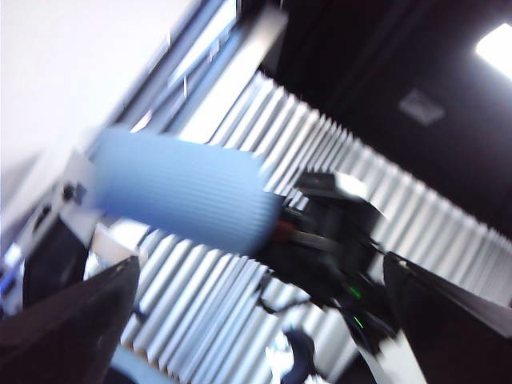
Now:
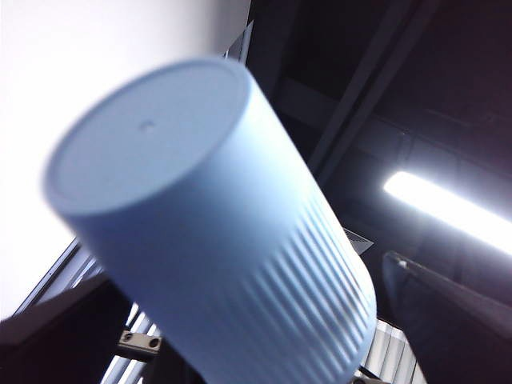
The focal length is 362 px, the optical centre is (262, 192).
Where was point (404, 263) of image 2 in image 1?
on the gripper
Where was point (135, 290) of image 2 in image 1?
on the gripper
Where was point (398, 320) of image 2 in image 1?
on the gripper
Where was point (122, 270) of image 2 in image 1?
on the gripper
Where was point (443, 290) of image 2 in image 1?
on the gripper
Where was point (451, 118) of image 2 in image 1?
out of view
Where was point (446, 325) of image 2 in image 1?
on the gripper
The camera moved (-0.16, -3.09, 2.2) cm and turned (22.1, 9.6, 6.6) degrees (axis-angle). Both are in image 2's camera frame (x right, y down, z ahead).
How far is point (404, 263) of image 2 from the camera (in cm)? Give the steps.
Same point in image 1: it moves with the camera, so can't triangulate
Depth by eye ≈ 11.1 cm
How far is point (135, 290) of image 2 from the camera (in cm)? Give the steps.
Same point in image 1: it moves with the camera, so can't triangulate
Depth by eye ≈ 9.0 cm
